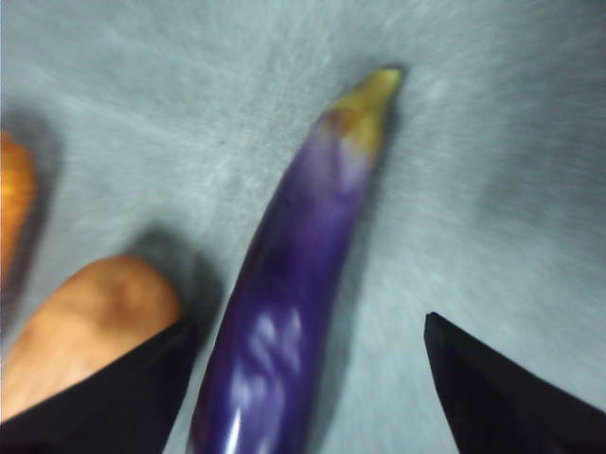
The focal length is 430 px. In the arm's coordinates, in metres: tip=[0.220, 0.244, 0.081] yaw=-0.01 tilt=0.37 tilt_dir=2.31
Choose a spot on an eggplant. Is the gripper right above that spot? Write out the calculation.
Eggplant: pixel (298, 285)
Spot straight below the gripper: (331, 303)
Offset right in the picture ≈ -0.011 m
Offset up in the picture ≈ 0.007 m
Picture right, in the arm's axes = (cos(yaw), sin(yaw)) = (cos(-0.01), sin(-0.01)) = (1.000, -0.010)
Picture up, in the arm's axes = (-sin(yaw), cos(yaw)) = (0.010, 1.000)
Move = offset right * picture right + offset up * picture up = -0.011 * (1.000, -0.010) + 0.007 * (0.010, 1.000) = (-0.011, 0.007) m
New position = tip + move = (0.220, 0.244) + (-0.011, 0.007) = (0.209, 0.251) m
Length of the move = sqrt((-0.011)^2 + 0.007^2) = 0.013 m
Lined up (within 0.02 m)? 0.013 < 0.02, so yes
